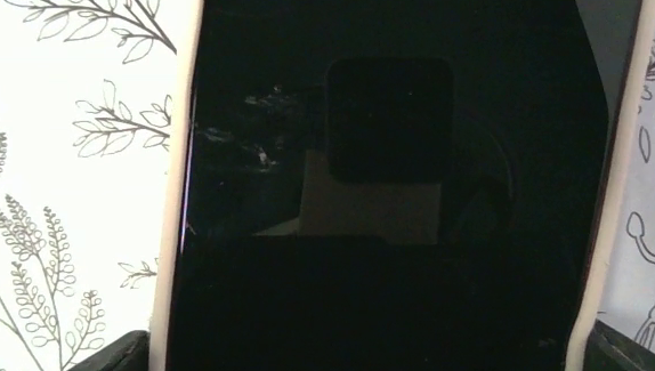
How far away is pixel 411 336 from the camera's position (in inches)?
3.64

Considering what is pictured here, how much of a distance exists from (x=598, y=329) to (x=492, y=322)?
0.72 inches

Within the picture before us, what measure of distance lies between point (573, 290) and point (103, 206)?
0.091 metres

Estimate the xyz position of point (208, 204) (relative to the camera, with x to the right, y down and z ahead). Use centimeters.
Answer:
(-2.2, 0.4, 9.3)

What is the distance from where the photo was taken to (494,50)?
0.282ft

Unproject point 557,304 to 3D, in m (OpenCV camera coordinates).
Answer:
(0.044, 0.022, 0.091)

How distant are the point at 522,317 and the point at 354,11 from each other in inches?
2.54

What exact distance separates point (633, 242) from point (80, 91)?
109 millimetres

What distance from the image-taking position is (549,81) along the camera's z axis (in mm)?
86

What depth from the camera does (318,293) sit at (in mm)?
93

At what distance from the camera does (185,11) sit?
0.091 m

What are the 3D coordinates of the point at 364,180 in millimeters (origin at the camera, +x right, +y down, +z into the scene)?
(7, -1, 90)

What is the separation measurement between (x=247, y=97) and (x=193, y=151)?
0.56 inches

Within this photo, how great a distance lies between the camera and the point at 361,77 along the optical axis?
8.8 centimetres

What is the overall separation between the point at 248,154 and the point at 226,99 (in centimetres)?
1.1

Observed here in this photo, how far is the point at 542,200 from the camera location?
8.9 cm

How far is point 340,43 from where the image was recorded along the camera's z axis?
87mm

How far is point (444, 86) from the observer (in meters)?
0.087
